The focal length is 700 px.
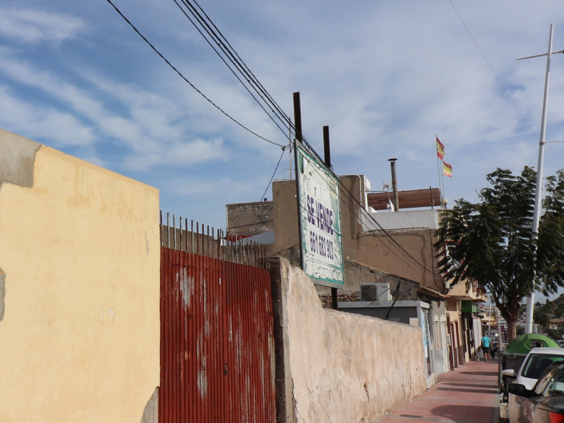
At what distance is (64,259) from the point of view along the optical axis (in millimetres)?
4077

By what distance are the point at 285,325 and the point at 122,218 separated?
3.95 m

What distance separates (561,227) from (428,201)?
26.9m

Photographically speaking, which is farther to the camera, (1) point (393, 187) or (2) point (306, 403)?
(1) point (393, 187)

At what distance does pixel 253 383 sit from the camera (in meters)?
7.56

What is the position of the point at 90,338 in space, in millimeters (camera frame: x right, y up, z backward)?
(-1219, -805, -4324)

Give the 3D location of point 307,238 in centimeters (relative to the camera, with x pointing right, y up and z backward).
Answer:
(37, -48, -1276)

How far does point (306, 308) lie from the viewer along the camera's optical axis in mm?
9450

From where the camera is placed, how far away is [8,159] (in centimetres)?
362

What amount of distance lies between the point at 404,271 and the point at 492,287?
38.5 ft

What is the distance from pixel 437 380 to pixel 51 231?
2557 cm

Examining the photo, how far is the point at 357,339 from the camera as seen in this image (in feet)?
42.0

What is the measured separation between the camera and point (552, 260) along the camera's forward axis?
2655cm

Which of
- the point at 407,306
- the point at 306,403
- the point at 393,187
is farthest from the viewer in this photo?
the point at 393,187

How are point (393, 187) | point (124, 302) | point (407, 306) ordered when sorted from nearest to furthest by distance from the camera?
point (124, 302)
point (407, 306)
point (393, 187)

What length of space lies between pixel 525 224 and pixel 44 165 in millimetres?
25137

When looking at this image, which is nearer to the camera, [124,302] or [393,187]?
[124,302]

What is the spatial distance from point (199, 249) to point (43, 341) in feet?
8.96

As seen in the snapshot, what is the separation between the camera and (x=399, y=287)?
2728cm

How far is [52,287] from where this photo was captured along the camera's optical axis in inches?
155

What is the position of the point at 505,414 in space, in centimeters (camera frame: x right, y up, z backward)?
(390, -367, -1358)

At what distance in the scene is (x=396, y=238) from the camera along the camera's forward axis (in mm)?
39396
